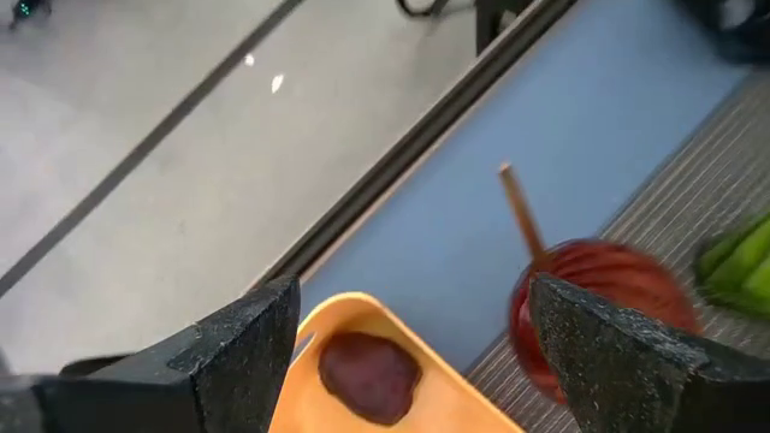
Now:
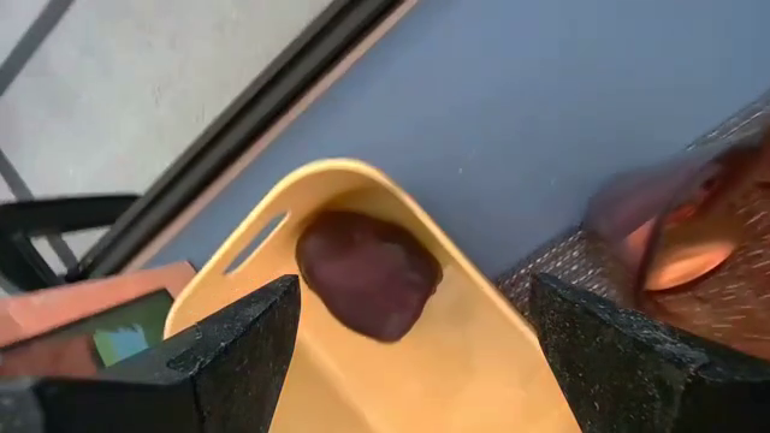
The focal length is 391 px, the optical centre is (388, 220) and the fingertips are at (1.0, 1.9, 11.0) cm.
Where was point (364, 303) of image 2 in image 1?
[368, 394]
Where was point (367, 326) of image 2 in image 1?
[371, 413]
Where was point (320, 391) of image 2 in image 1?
out of view
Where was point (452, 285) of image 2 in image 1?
[432, 381]
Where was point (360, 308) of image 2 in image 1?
[365, 399]
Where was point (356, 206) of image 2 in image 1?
[361, 328]
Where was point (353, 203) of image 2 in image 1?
[358, 327]
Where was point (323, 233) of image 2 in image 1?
[337, 348]
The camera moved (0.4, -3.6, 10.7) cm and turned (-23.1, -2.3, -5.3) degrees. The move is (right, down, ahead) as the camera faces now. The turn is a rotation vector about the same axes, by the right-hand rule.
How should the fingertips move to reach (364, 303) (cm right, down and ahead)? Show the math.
In image 1: (368, 394)
Lens distortion: small
Corrected for the turn = (368, 394) rotated by (23.1, 2.3, 5.3) degrees = (377, 225)
Parallax in y = 225 − 303 = -78 px
Pixels from centre = 225 − 220 = 5 px
Depth = (focal length × move down − pixels from centre × move ahead) ÷ parallax = (391 × (-3.6) − 5 × 10.7) ÷ (-78) = (-1407.6 − 53.5) ÷ (-78) = -1461.1 ÷ (-78) = 18.7 cm
Right of the camera = (x − centre x) × depth ÷ focal length = (364 − 388) × 18.7 ÷ 391 = -1.1 cm
Down from the camera = (y − centre y) × depth ÷ focal length = (303 − 220) × 18.7 ÷ 391 = 4.0 cm
From the fingertips = (right, down, depth) − fingertips = (-1.1, 4.0, 18.7) − (1.0, 1.9, 11.0) = (-2.1, 2.1, 7.7) cm
Between the fingers? no
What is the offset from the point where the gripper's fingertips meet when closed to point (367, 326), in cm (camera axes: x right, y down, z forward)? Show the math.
In image 1: (371, 413)
Lens distortion: small
Corrected for the turn = (371, 413) rotated by (23.1, 2.3, 5.3) degrees = (379, 240)
Parallax in y = 240 − 326 = -86 px
Pixels from centre = 240 − 220 = 20 px
Depth = (focal length × move down − pixels from centre × move ahead) ÷ parallax = (391 × (-3.6) − 20 × 10.7) ÷ (-86) = (-1407.6 − 214) ÷ (-86) = -1621.6 ÷ (-86) = 18.9 cm
Right of the camera = (x − centre x) × depth ÷ focal length = (367 − 388) × 18.9 ÷ 391 = -1.0 cm
Down from the camera = (y − centre y) × depth ÷ focal length = (326 − 220) × 18.9 ÷ 391 = 5.1 cm
From the fingertips = (right, down, depth) − fingertips = (-1.0, 5.1, 18.9) − (1.0, 1.9, 11.0) = (-2.0, 3.2, 7.9) cm
Between the fingers? no
